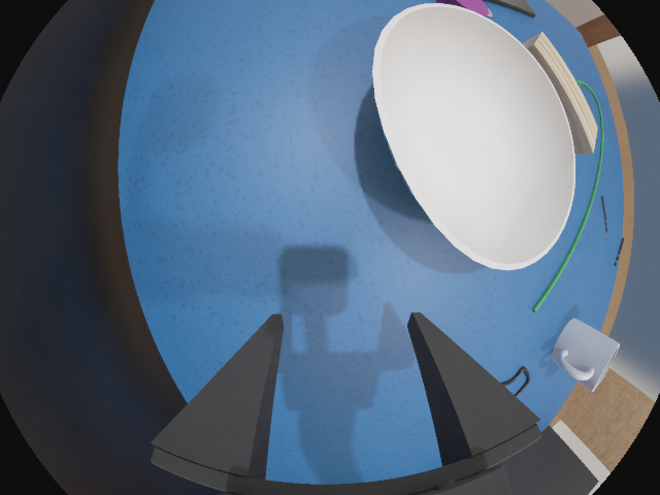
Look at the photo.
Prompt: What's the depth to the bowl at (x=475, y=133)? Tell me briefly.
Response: 11cm from the camera.

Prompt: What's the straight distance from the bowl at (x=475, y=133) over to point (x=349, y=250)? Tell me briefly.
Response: approx 12cm

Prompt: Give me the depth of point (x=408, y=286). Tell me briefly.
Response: Close to 13cm.

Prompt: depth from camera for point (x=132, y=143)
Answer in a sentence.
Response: That's 10cm.

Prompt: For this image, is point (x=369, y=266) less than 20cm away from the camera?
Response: Yes

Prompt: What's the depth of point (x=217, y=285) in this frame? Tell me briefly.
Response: Roughly 13cm from the viewpoint.

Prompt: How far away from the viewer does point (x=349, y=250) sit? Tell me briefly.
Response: Close to 13cm.

